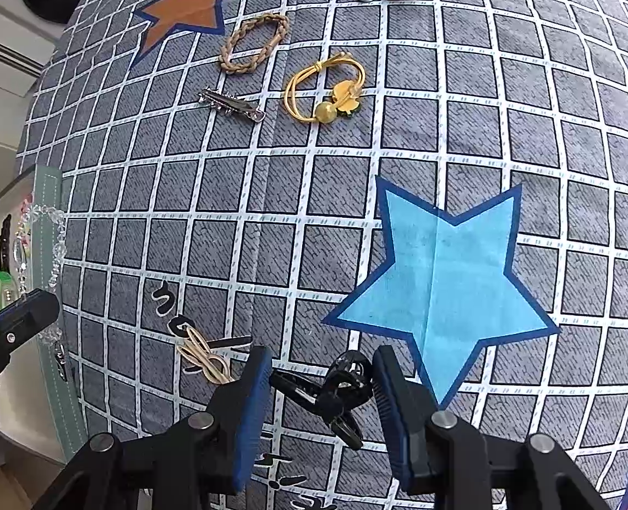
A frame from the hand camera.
Query: what is distance of pixel (x=365, y=67) to the camera
Use centimetres. Return JSON.
Result: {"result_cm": 20.2}
Query: Farther one, pixel (x=140, y=182) or pixel (x=382, y=333)? Return JSON.
Result: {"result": "pixel (x=140, y=182)"}
Query: Does the gap between the lens and pixel (x=505, y=131) exceed 14 cm? Return JSON.
Result: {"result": true}
Query: Roughly how far is pixel (x=589, y=394) from pixel (x=365, y=67) in the actual scene (centimetres)? Return JSON.
Result: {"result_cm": 26.0}
Query: How far back from the lens is pixel (x=589, y=394) (centimetres)? Return JSON.
Result: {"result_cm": 14.7}
Query: Estimate depth: pixel (x=355, y=9). Use centimetres. Return JSON.
Result: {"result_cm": 20.9}
Query: How far is pixel (x=355, y=9) to pixel (x=382, y=333) (centimetres)? Return JSON.
Result: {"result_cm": 23.5}
Query: Give me the range from the camera to pixel (x=88, y=188). Use centimetres. Return JSON.
Result: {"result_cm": 25.9}
